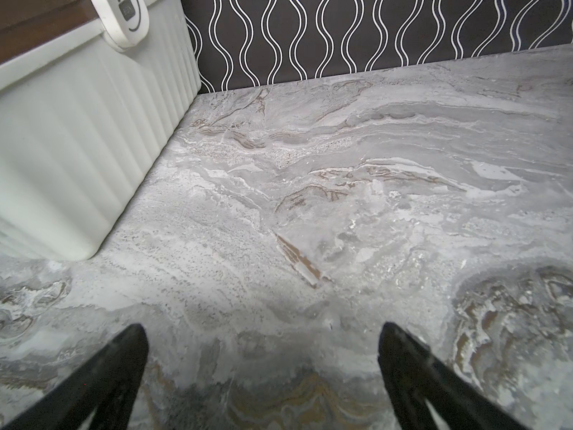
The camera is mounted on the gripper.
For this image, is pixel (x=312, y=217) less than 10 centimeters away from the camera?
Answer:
No
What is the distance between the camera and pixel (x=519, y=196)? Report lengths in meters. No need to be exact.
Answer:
Approx. 0.21 meters
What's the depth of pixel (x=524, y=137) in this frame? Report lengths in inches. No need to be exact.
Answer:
Approx. 10 inches
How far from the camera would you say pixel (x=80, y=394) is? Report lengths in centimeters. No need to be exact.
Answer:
Approx. 6 centimeters
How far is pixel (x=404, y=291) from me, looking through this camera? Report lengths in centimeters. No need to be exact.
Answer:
Approx. 17 centimeters
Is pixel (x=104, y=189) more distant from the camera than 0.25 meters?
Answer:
No
